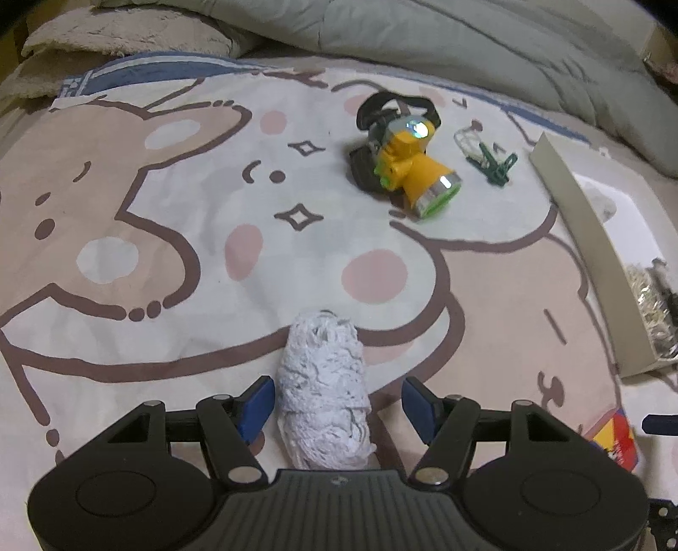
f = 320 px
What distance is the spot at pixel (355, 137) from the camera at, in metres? 0.291 metres
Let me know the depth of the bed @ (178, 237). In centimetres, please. 21.3 centimetres
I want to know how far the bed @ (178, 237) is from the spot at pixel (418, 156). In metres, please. 0.198 metres
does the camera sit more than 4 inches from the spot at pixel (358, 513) no
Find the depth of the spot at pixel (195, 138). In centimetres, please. 26.5 centimetres
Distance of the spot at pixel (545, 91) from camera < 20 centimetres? no
